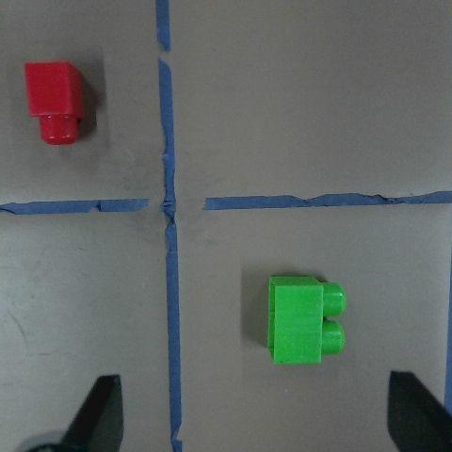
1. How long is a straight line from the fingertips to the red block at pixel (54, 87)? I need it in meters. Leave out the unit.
0.253
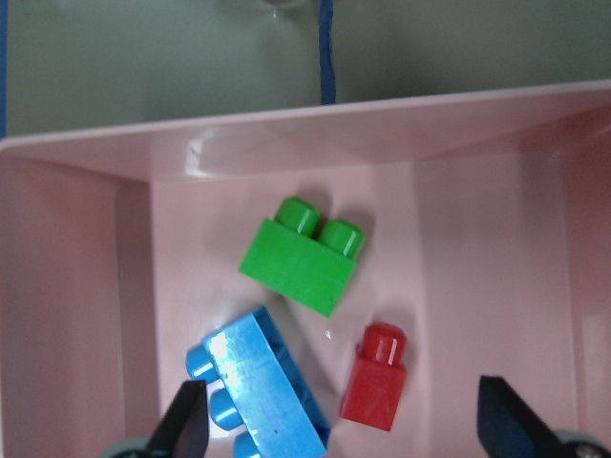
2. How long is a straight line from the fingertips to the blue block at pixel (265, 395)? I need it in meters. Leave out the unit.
0.120
